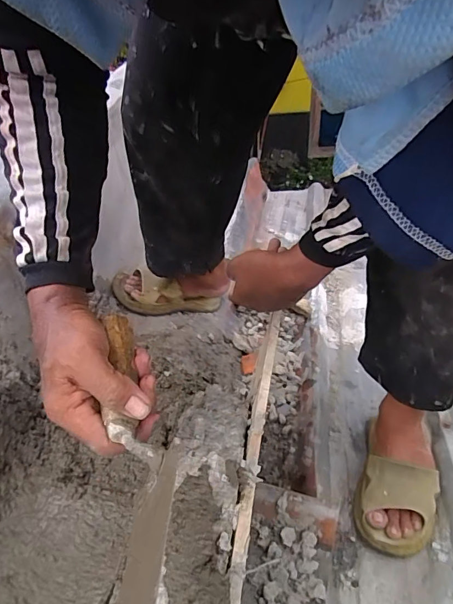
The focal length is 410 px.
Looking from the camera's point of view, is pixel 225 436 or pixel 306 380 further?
pixel 306 380

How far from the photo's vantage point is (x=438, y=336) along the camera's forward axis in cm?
54.4

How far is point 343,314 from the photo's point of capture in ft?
3.81

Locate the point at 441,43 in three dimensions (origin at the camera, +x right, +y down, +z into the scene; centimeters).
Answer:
(5.9, -7.1, 11.9)

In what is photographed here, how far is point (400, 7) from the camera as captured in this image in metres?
0.12

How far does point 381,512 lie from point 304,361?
375 millimetres

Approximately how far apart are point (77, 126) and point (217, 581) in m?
0.43

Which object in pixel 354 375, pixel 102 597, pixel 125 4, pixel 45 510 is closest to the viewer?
pixel 125 4

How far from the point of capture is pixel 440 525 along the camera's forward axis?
0.65 metres

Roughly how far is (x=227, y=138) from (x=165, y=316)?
1.362 ft

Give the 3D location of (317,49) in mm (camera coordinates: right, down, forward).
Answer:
(29, -81, 140)

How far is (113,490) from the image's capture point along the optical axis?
20.22 inches

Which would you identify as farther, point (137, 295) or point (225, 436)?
point (137, 295)

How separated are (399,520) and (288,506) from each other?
7.58 inches

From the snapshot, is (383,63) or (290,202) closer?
(383,63)

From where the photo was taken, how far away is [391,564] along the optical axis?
607 millimetres

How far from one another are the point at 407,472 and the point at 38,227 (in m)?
0.65

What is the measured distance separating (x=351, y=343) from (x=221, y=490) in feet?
2.39

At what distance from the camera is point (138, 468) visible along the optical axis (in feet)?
1.78

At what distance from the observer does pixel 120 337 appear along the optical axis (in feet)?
1.25

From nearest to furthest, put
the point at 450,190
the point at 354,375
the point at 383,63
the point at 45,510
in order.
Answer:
the point at 383,63
the point at 450,190
the point at 45,510
the point at 354,375

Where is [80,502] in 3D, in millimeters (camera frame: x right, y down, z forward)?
(-179, 246, 489)

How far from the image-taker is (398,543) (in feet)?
2.04
